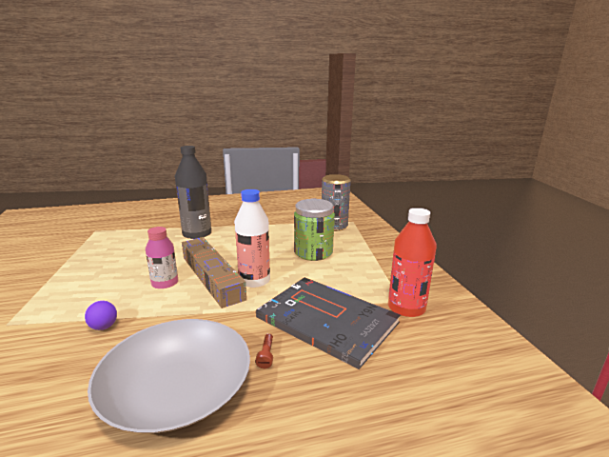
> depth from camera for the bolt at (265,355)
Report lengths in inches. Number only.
19.6
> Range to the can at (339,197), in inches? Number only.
34.6
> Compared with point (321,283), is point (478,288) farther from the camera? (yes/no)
Yes
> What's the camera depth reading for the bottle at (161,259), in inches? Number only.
25.9
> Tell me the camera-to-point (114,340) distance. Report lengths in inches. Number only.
21.9
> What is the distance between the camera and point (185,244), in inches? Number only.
29.8
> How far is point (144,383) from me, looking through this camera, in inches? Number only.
18.8
